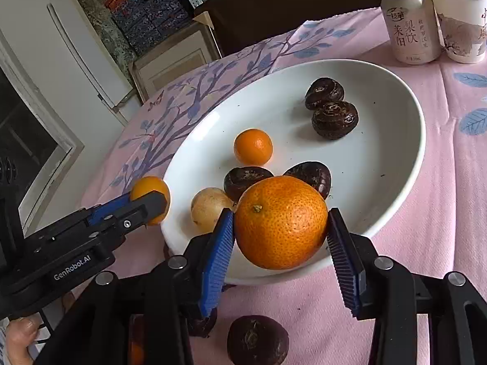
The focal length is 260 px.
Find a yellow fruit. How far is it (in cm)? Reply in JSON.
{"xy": [281, 216], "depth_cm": 10.2}
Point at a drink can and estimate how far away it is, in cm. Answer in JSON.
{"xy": [407, 5], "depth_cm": 21.6}
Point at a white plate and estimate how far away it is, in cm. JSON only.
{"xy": [375, 162], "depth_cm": 19.2}
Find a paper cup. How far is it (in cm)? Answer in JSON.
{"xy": [460, 2], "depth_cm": 17.1}
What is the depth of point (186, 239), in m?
0.196
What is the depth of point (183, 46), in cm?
114.9
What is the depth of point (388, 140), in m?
0.199
